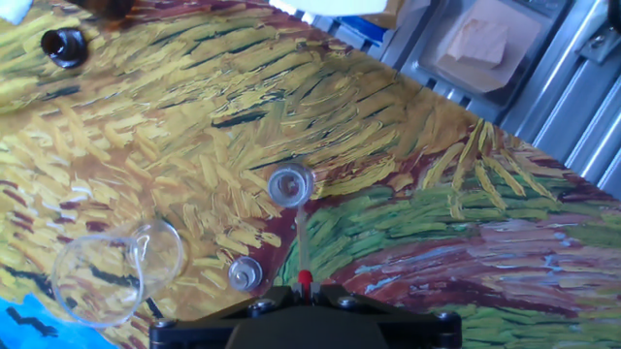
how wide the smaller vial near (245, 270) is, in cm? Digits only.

3.7

